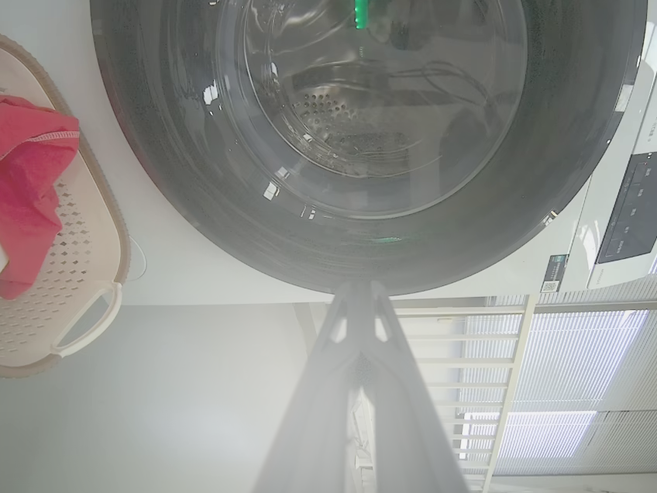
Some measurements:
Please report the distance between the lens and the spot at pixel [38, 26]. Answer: 416 mm
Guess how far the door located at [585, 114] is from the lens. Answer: 327 mm
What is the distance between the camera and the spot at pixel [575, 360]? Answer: 1909 mm
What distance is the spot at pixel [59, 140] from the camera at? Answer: 383 mm
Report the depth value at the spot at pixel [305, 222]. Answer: 485 mm
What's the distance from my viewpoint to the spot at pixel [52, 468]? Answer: 555 mm
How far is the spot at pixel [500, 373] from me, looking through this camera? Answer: 1921 mm
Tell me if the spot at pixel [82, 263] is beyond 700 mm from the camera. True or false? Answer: False
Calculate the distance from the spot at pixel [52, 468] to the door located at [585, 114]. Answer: 815 mm
